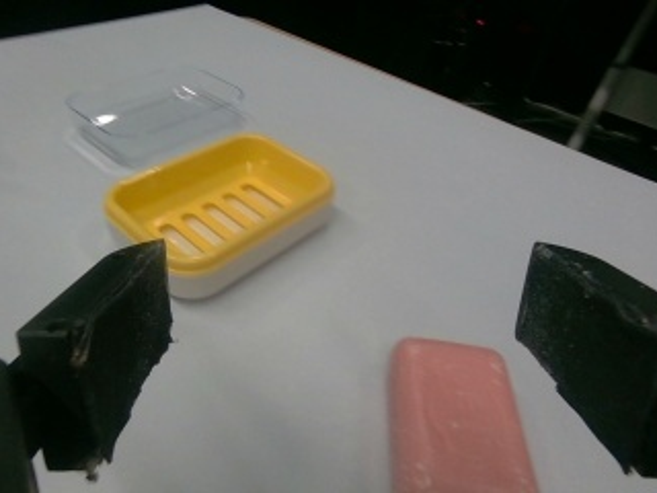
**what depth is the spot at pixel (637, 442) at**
Depth: 6.7cm.

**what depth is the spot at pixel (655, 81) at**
Depth: 151.6cm.

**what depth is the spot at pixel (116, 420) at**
Depth: 7.0cm.

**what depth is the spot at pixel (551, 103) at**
Depth: 171.2cm.

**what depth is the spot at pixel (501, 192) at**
Depth: 37.9cm.

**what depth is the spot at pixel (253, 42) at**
Depth: 57.8cm.

